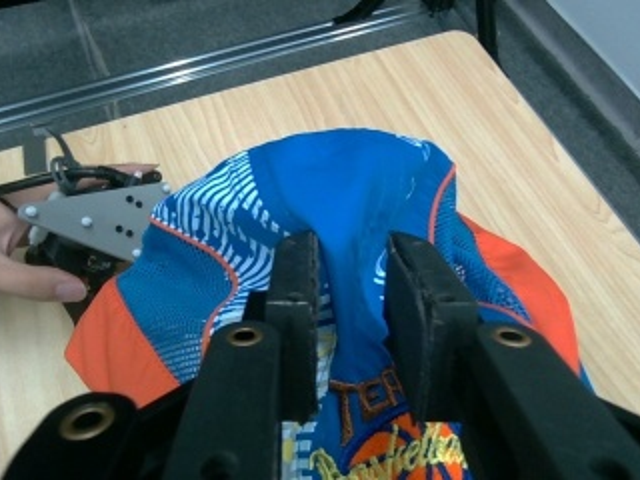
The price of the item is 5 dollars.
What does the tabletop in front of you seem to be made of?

It seems to be made of light-coloured wood or a wood-look laminate.

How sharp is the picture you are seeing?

It is a little soft and grainy, but the main objects are still clear.

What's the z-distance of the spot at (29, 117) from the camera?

1163 mm

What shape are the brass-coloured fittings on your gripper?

They are round, like small rings.

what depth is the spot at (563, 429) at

50 mm

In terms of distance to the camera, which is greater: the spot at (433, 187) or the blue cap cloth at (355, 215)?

The spot at (433, 187)

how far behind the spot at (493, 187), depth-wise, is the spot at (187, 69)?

811 mm

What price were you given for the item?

The price given is 5 dollars.

